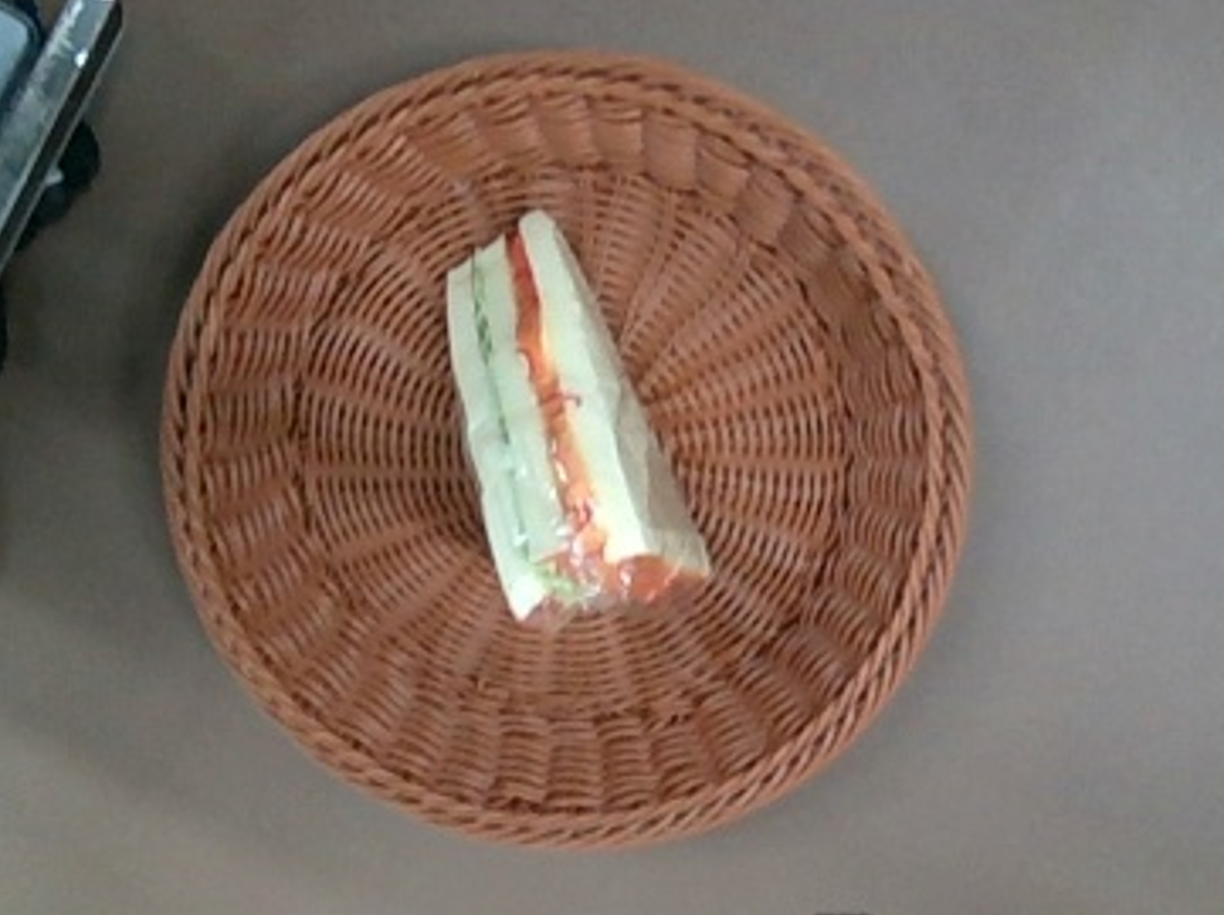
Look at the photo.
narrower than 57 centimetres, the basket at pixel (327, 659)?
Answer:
Yes.
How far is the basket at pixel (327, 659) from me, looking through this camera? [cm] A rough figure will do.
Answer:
It's roughly 52 centimetres from the lens.
